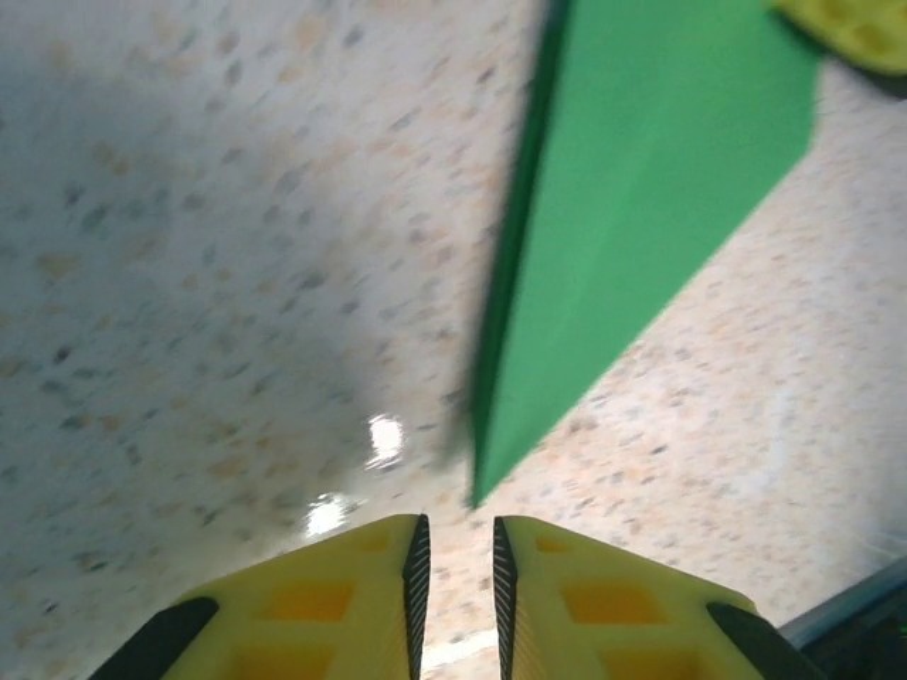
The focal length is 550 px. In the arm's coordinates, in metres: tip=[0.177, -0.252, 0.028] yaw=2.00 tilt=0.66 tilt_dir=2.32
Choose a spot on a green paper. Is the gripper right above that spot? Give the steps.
Green paper: at (669, 116)
Spot straight below the gripper: (399, 488)
Error right in the image ≈ 0.075 m
Error up in the image ≈ 0.073 m
Image right, in the arm's axes = (cos(yaw), sin(yaw)) = (cos(2.00), sin(2.00)) = (-0.416, 0.909)
Image up, in the arm's axes = (-sin(yaw), cos(yaw)) = (-0.909, -0.416)
Move = error right × image right + error up × image up = 0.075 × (-0.416, 0.909) + 0.073 × (-0.909, -0.416) = (-0.098, 0.038) m
New position = tip + move = (0.177, -0.252) + (-0.098, 0.038) = (0.079, -0.214) m
Distance to move = √((-0.098)² + 0.038²) = 0.105 m
Lined up (within 0.02 m)? 0.105 ≥ 0.02, so no
